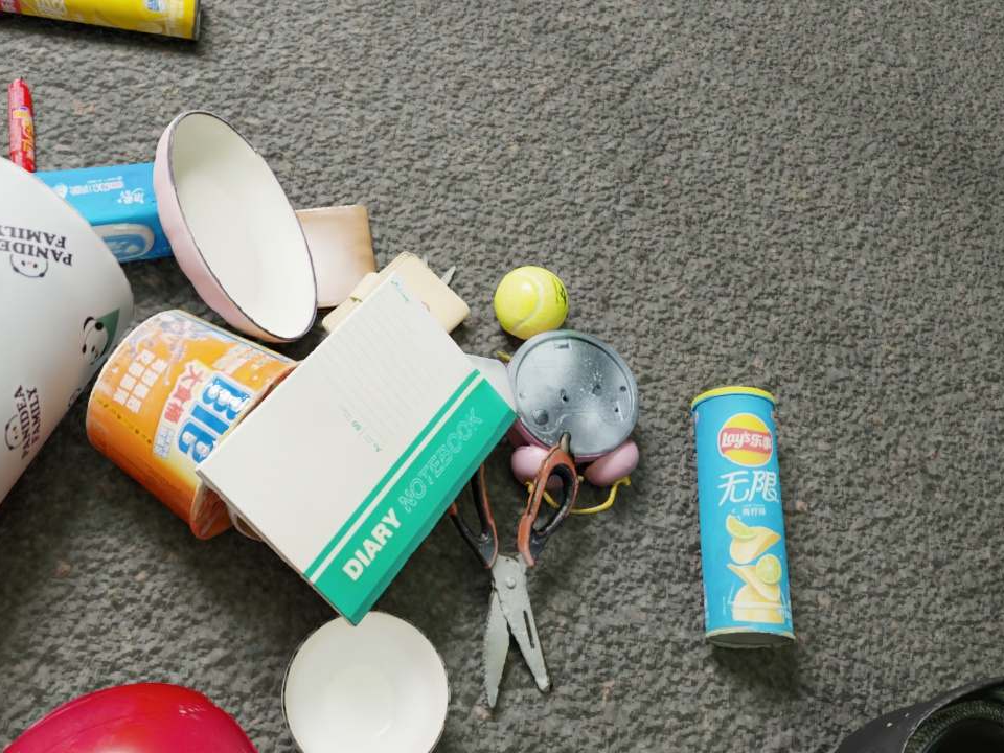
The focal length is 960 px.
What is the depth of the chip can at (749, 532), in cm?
81.1
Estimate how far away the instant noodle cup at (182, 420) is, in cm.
70.8
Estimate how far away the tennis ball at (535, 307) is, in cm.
85.5
